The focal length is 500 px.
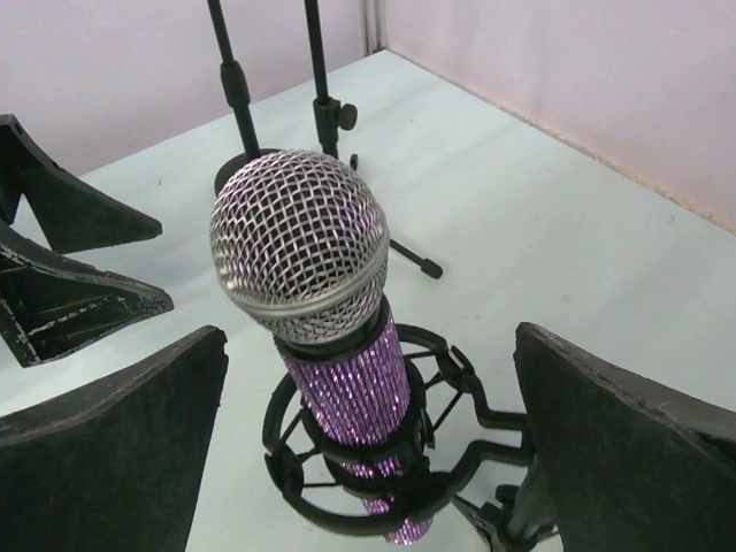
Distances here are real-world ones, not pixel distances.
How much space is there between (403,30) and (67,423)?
841mm

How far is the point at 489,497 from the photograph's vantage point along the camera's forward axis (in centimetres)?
35.0

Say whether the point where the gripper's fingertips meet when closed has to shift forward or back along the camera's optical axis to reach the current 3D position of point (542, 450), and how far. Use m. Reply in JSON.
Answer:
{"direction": "back", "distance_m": 0.024}

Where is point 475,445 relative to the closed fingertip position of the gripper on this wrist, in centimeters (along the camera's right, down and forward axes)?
(4.2, 4.8, 4.3)

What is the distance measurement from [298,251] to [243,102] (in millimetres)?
442

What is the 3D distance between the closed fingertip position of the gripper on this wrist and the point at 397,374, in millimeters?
36

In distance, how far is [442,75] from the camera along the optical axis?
2.546 feet

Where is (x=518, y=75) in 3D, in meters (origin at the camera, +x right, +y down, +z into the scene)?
(0.200, -0.267, 0.656)

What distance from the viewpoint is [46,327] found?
0.912ft

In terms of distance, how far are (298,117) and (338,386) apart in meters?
0.600

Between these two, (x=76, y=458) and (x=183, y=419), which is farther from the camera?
(x=183, y=419)

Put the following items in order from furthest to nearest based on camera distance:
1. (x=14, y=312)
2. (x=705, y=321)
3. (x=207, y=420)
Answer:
(x=705, y=321) > (x=14, y=312) > (x=207, y=420)

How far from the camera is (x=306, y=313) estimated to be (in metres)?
0.131

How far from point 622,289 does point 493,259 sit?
0.402 feet

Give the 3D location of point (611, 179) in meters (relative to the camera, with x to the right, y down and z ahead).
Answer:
(0.280, -0.111, 0.566)

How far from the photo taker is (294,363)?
0.156 metres

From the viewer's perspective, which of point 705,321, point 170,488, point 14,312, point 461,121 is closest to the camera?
point 170,488

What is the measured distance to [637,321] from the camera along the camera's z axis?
0.439 meters

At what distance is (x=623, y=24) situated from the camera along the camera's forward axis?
0.513 metres

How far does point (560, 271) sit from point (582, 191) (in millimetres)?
131

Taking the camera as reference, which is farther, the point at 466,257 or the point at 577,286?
the point at 466,257

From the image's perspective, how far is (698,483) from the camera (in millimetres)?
66

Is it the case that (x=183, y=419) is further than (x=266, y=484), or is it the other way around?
(x=266, y=484)

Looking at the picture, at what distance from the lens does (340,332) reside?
0.477 ft

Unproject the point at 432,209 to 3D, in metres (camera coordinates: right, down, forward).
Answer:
(0.072, -0.074, 0.554)

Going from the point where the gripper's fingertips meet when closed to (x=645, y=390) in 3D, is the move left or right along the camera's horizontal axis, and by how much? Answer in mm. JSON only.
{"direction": "right", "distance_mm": 52}

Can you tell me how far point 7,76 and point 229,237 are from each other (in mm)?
631
